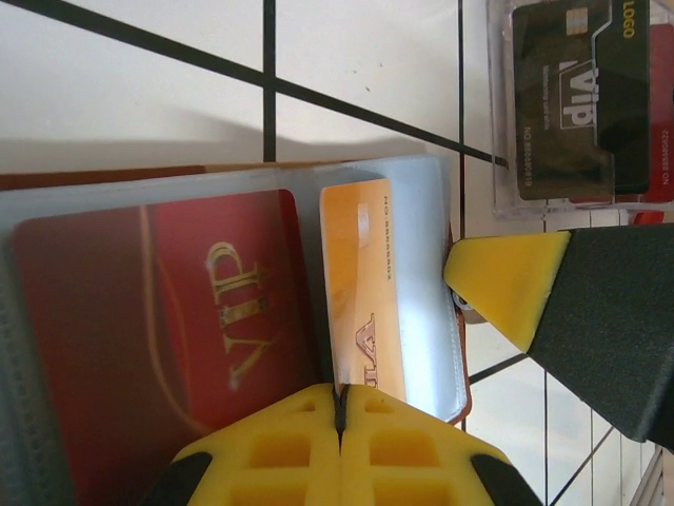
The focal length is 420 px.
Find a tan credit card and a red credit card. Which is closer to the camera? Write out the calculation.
Tan credit card: at (356, 210), depth: about 9.6 cm
Red credit card: at (660, 190), depth: about 20.7 cm
Depths: 9.6 < 20.7
Closer: tan credit card
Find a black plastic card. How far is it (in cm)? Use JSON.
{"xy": [581, 50], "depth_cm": 18.4}
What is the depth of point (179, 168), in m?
0.089
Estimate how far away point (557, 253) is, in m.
0.111
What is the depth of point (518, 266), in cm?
11.8
